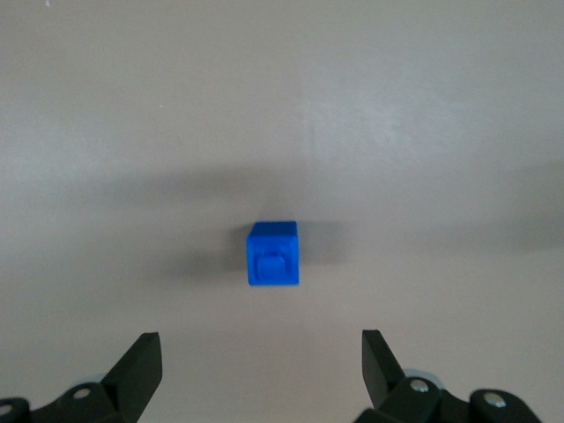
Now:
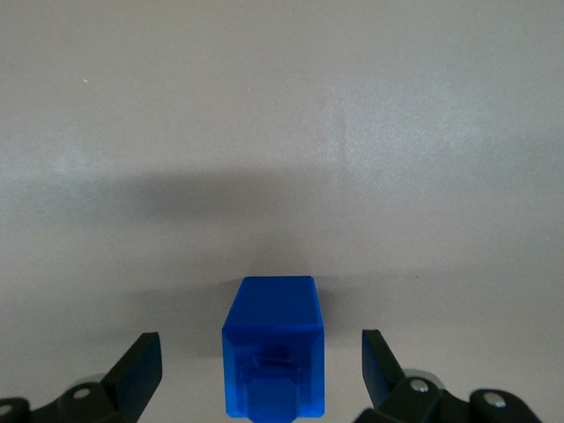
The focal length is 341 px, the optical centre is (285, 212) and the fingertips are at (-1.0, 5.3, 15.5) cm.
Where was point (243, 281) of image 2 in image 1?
[254, 224]
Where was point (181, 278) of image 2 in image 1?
[215, 223]
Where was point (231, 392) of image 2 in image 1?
[251, 269]
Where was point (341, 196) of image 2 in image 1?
[312, 173]
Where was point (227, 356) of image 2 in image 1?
[248, 252]
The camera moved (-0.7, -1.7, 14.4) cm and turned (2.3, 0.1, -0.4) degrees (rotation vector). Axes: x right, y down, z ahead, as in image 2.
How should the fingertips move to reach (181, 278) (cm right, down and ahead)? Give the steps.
Match in image 1: (215, 223)
Lens distortion: small
Without the rotation = (215, 223) rotated by (-2.3, -0.1, 0.4) degrees = (214, 236)
Shift in y = 236 - 278 = -42 px
Pixels from centre = 236 - 212 = 24 px
Depth = (focal length * move down - pixels from centre * move ahead) / shift = (341 * (-1.7) - 24 * 14.4) / (-42) = (-579.7 - 345.6) / (-42) = -925.3 / (-42) = 22.0 cm
Right of the camera = (x - centre x) * depth / focal length = (181 - 285) * 22.0 / 341 = -6.7 cm
Down from the camera = (y - centre y) * depth / focal length = (278 - 212) * 22.0 / 341 = 4.3 cm
Offset = (right, down, depth) - fingertips = (-6.7, 4.3, 22.0) - (-1.0, 5.3, 15.5) = (-5.7, -1.0, 6.5) cm
Between the fingers? no
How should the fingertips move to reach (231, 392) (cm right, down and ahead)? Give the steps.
Match in image 1: (251, 269)
Lens distortion: small
Without the rotation = (251, 269) rotated by (-2.3, -0.1, 0.4) degrees = (250, 283)
Shift in y = 283 - 392 = -109 px
Pixels from centre = 283 - 212 = 71 px
Depth = (focal length * move down - pixels from centre * move ahead) / shift = (341 * (-1.7) - 71 * 14.4) / (-109) = (-579.7 - 1022.4) / (-109) = -1602.1 / (-109) = 14.7 cm
Right of the camera ≈ -2.4 cm
Down from the camera ≈ 7.9 cm
Offset = (right, down, depth) - fingertips = (-2.4, 7.9, 14.7) - (-1.0, 5.3, 15.5) = (-1.4, 2.6, -0.8) cm
Between the fingers? no
